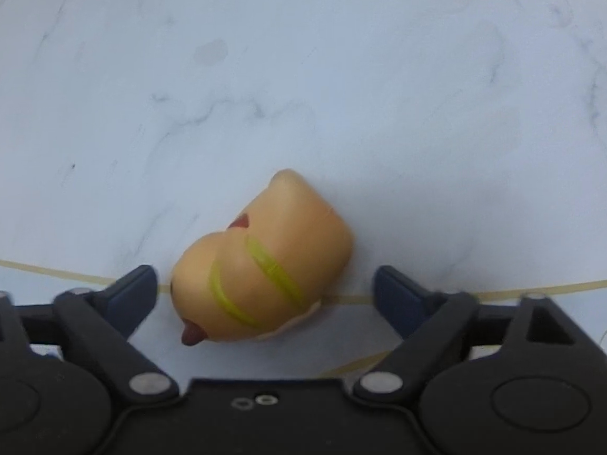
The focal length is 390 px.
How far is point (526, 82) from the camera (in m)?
0.174
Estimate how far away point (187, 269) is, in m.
0.142
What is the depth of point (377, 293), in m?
0.141
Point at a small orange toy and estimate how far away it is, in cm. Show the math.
Position in the image: (248, 279)
Endpoints: (221, 232), (294, 318)
Apparent size = sqrt((294 - 221)**2 + (318 - 232)**2) = 113 px
Real size ~ 4.1 cm
Distance from the camera = focal length * real size / apparent size = 390 * 4.1 / 113 = 14.2 cm
